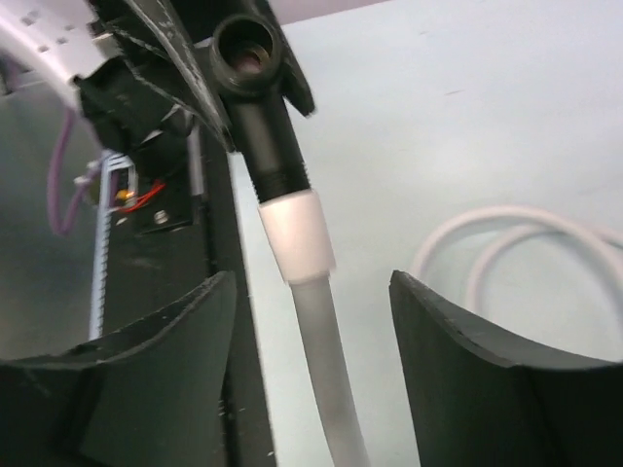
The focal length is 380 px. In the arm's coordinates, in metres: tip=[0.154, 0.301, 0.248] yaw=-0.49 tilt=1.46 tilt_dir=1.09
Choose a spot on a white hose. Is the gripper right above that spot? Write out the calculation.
White hose: pixel (326, 389)
Where the gripper would land: (312, 279)
Gap right in the picture ≈ 0.003 m
Gap up in the picture ≈ -0.038 m
Picture right, in the arm's axes = (cos(yaw), sin(yaw)) = (cos(-0.49), sin(-0.49)) = (0.882, -0.471)
Picture up, in the arm's axes = (-sin(yaw), cos(yaw)) = (0.471, 0.882)
Move = gap right × picture right + gap up × picture up = 0.003 × (0.882, -0.471) + (-0.038) × (0.471, 0.882) = (-0.015, -0.035) m
Target = tip + move = (0.154, 0.301) + (-0.015, -0.035) = (0.139, 0.266) m
Length of the move = √((-0.015)² + (-0.035)²) = 0.038 m
Lined up (within 0.02 m)? 0.038 ≥ 0.02, so no
